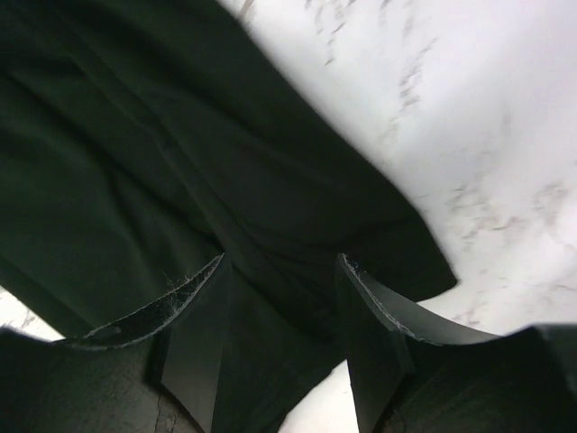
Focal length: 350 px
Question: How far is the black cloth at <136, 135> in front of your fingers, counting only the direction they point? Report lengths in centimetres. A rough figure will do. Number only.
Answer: 9

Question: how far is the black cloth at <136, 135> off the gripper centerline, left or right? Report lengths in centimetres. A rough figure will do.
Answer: left: 8

